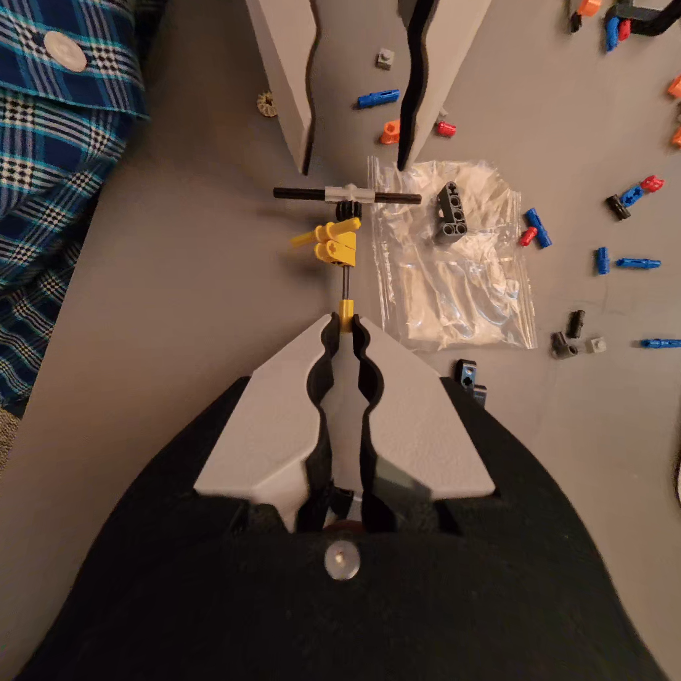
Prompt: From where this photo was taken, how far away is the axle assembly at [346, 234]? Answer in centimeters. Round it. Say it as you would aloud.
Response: fourteen centimetres

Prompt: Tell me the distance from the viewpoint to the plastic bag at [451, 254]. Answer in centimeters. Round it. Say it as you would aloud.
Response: eighteen centimetres

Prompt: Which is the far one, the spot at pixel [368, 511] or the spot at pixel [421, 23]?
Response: the spot at pixel [368, 511]

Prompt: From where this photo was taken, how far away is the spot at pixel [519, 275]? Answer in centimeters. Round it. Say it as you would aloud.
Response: eighteen centimetres

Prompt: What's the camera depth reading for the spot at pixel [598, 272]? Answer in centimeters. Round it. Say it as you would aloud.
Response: eighteen centimetres

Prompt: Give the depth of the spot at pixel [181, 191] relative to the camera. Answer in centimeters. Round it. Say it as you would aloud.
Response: seventeen centimetres

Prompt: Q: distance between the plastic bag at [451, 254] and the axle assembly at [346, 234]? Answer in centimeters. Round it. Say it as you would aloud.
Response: seven centimetres

